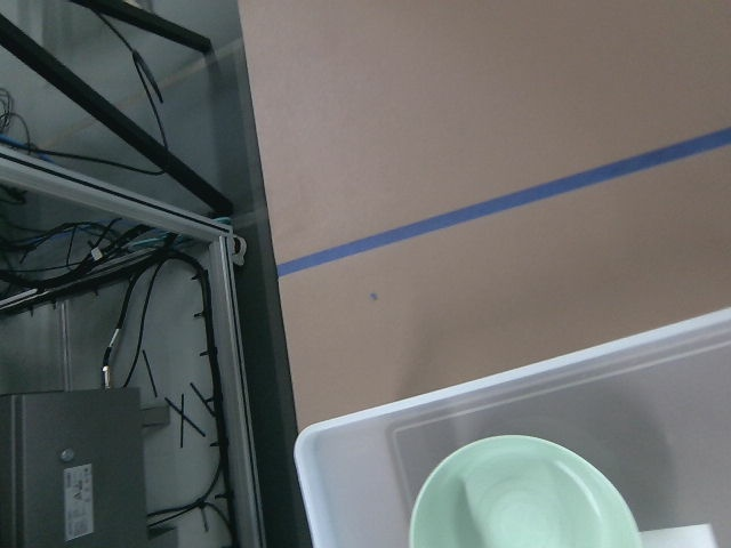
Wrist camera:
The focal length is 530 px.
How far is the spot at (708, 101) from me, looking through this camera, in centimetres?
In this image, the depth of the spot at (708, 101) is roughly 31.8 centimetres.
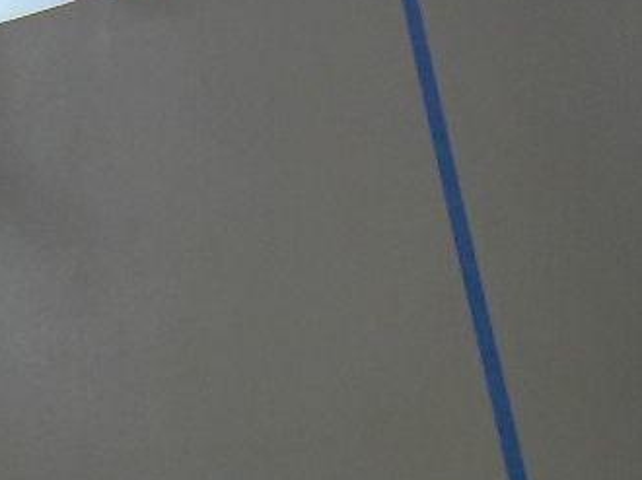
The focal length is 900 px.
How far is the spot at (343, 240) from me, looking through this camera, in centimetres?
In this image, the depth of the spot at (343, 240) is roughly 52.8 centimetres.
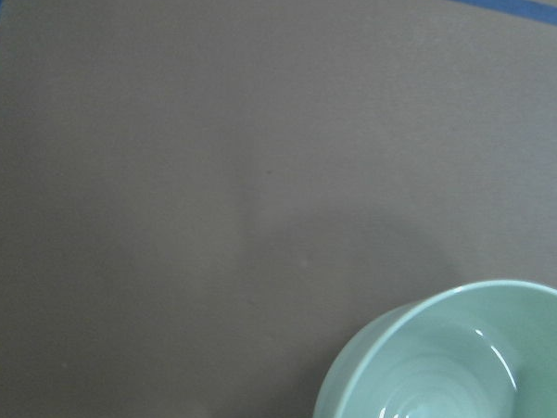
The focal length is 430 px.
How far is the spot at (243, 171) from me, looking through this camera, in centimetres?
In this image, the depth of the spot at (243, 171) is roughly 18.0 centimetres.
